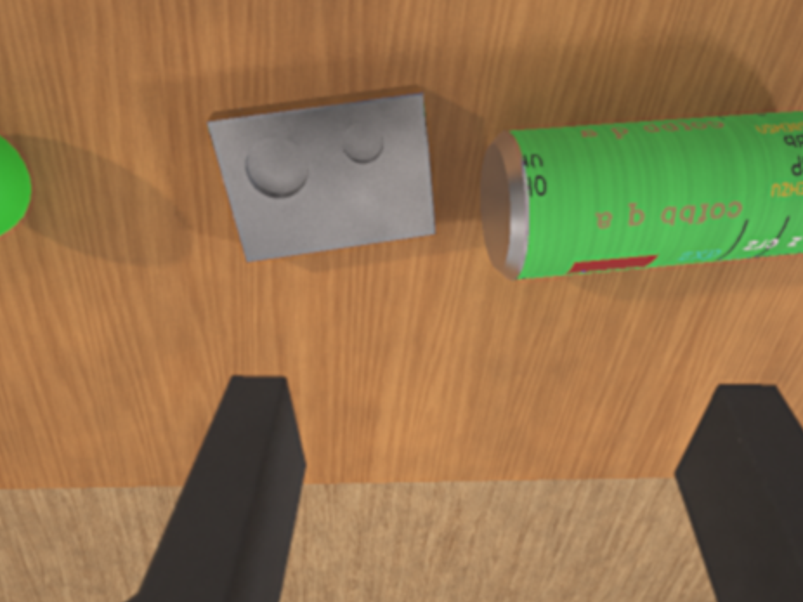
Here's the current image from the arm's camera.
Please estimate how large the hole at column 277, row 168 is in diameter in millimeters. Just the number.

22

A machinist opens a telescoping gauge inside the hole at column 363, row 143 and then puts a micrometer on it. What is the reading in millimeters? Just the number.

15

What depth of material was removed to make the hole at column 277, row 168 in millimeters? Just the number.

6

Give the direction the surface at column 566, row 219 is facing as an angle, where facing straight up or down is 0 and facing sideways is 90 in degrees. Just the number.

10

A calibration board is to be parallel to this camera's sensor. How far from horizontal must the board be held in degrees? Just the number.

30

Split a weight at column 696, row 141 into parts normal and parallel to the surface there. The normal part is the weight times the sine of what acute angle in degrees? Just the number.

28

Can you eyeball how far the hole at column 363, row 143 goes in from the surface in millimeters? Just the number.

4

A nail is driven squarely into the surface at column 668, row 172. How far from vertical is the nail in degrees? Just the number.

37

